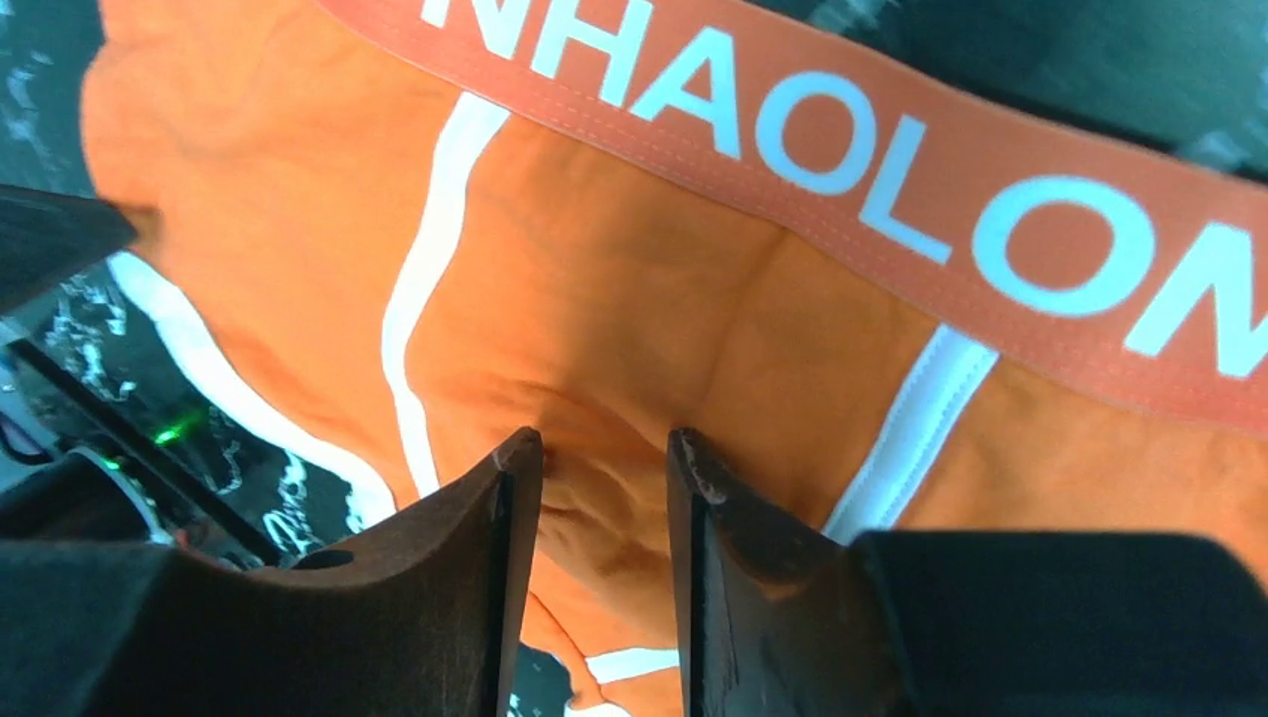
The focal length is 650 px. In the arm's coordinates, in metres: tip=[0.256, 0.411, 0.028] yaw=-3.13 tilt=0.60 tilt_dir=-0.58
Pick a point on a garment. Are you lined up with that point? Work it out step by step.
Garment: pixel (455, 280)
Going straight down, the gripper lands at: (601, 441)
Error right in the image ~ -0.039 m
Error up in the image ~ 0.032 m
Image right, in the arm's axes = (cos(yaw), sin(yaw)) = (cos(-3.13), sin(-3.13)) = (-1.000, -0.012)
Image up, in the arm's axes = (-sin(yaw), cos(yaw)) = (0.012, -1.000)
Move = error right * image right + error up * image up = -0.039 * (-1.000, -0.012) + 0.032 * (0.012, -1.000) = (0.039, -0.032) m
New position = tip + move = (0.256, 0.411) + (0.039, -0.032) = (0.295, 0.379) m
Length of the move = sqrt(0.039**2 + (-0.032)**2) = 0.050 m
Lined up (within 0.02 m)? 0.050 >= 0.02, so no
